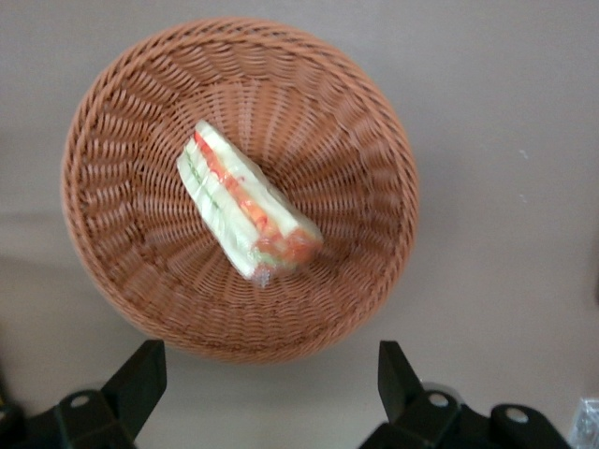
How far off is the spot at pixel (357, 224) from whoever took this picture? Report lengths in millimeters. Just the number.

344

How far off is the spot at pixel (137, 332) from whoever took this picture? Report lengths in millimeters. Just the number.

404

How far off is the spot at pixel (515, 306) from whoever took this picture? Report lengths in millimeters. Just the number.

389

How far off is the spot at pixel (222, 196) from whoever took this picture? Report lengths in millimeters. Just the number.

257

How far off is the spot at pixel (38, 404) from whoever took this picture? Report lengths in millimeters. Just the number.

440

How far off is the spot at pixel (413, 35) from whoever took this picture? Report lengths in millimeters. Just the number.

302

